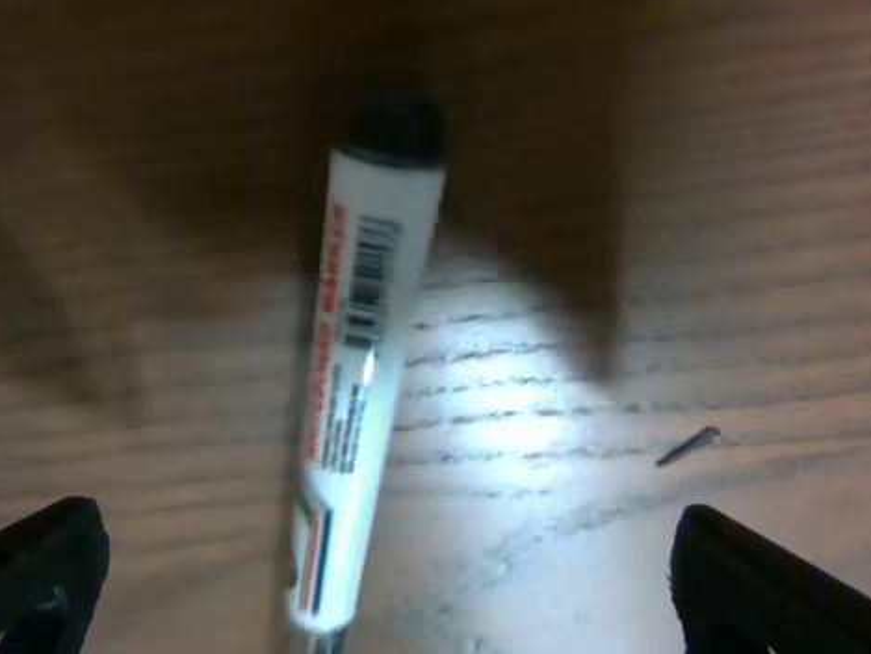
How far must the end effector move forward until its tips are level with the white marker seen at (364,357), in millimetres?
6 mm.
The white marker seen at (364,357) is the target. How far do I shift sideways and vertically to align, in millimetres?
2 mm to the left / 29 mm up.
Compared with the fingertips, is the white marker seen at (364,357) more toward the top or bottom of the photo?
Top.
